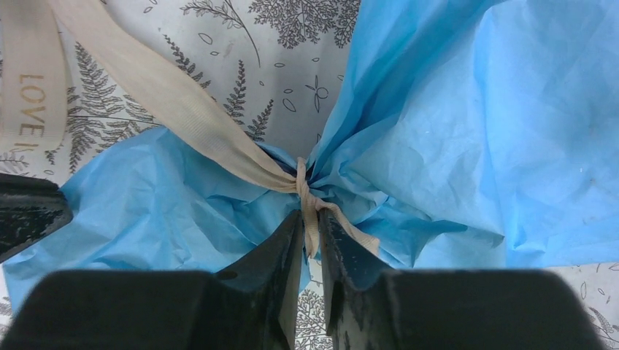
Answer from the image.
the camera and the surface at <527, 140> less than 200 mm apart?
Yes

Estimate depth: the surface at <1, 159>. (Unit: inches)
Approx. 7.0 in

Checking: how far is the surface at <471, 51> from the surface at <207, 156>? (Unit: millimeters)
Approx. 112 mm

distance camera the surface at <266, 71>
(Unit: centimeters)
Approx. 18.2 cm

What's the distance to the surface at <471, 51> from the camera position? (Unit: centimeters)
Approx. 10.2 cm

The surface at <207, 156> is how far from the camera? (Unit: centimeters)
Approx. 14.3 cm

